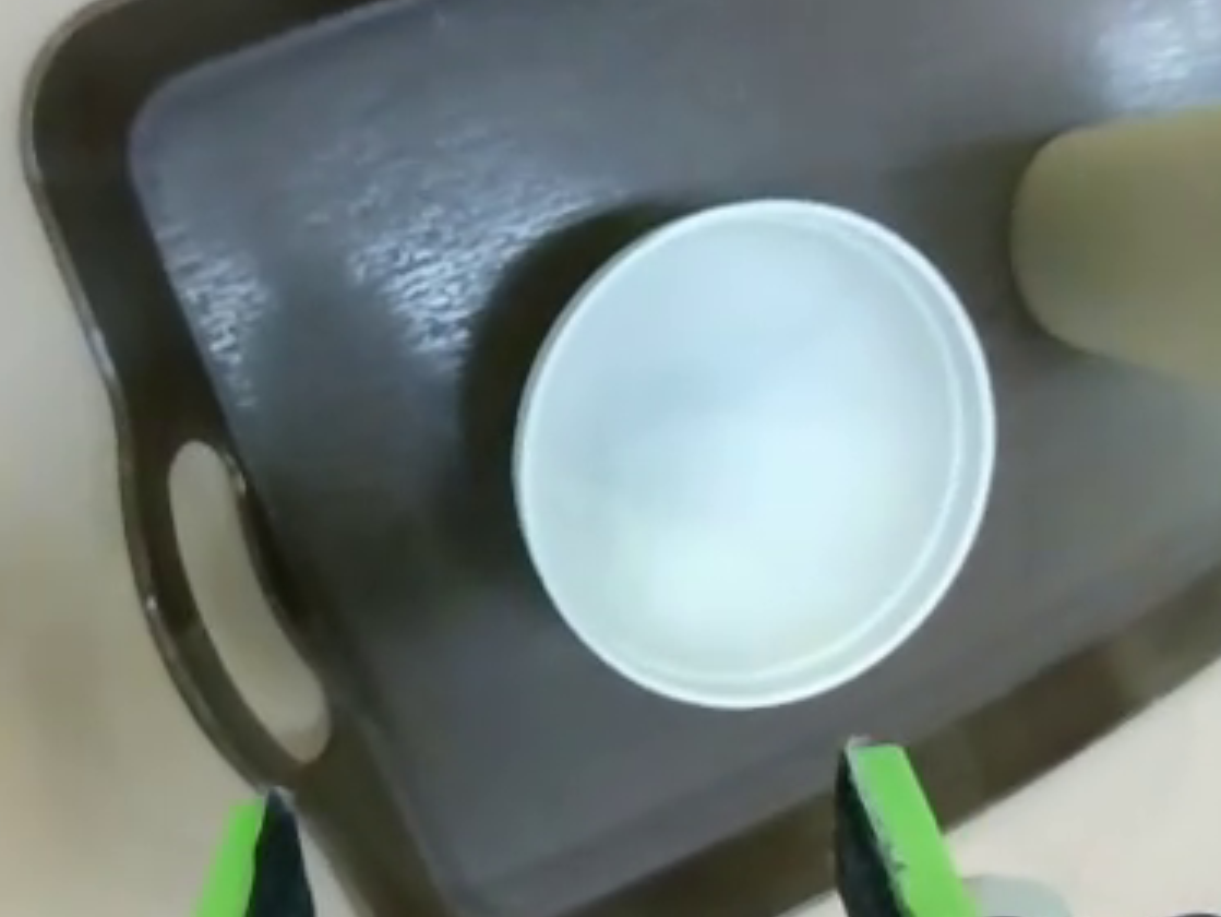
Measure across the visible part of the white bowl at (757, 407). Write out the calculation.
True size ≈ 12.3 cm
Edges: (754, 204), (754, 705)
Size in the image = 705 - 204 = 501 px
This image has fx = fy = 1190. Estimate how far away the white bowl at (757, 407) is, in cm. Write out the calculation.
Distance from the camera = focal length * true size / size in the image = 1190 * 12.3 / 501 = 29.2 cm
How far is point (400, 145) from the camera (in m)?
0.29
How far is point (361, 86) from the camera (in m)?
0.28
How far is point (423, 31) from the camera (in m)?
0.29
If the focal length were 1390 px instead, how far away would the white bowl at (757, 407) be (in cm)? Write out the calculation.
Distance from the camera = focal length * true size / size in the image = 1390 * 12.3 / 501 = 34.1 cm
